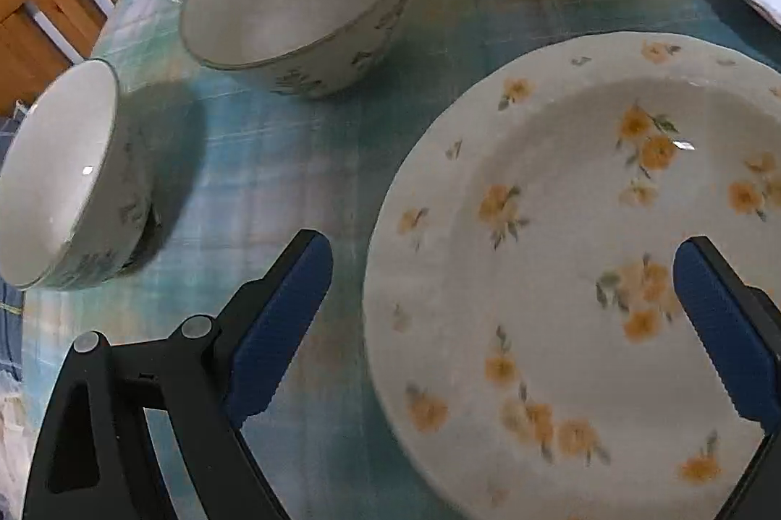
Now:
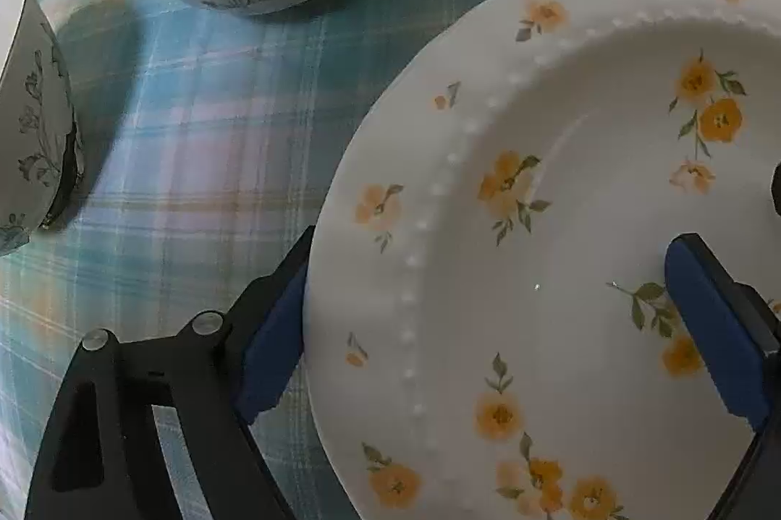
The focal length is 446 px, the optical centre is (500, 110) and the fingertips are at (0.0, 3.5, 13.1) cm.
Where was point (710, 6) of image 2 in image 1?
[640, 69]
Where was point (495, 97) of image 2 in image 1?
[487, 148]
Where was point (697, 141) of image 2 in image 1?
[640, 169]
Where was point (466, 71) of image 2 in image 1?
[466, 133]
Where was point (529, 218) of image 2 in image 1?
[516, 230]
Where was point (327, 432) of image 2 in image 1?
[379, 376]
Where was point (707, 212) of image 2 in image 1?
[653, 221]
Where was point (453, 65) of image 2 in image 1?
[457, 130]
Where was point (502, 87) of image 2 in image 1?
[491, 141]
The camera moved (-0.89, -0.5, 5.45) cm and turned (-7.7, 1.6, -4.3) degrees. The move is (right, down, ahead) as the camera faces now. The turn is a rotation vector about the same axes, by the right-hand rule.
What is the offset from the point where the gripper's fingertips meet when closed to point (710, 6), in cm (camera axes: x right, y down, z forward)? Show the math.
Same point in image 1: (640, 69)
Lens distortion: too large to triangulate
Depth by eye ~ 12.3 cm
Right of the camera ~ 6.4 cm
Down from the camera ~ -3.2 cm
Offset = (right, down, depth) - fingertips = (6.4, -3.2, 12.3) - (0.0, 3.5, 13.1) = (6.4, -6.7, -0.8) cm
Between the fingers? no
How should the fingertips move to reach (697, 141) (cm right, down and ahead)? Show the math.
Same point in image 1: (640, 169)
Lens distortion: too large to triangulate
Depth by eye ~ 12.7 cm
Right of the camera ~ 6.0 cm
Down from the camera ~ 1.0 cm
Offset = (right, down, depth) - fingertips = (6.0, 1.0, 12.7) - (0.0, 3.5, 13.1) = (6.0, -2.5, -0.4) cm
Between the fingers? no
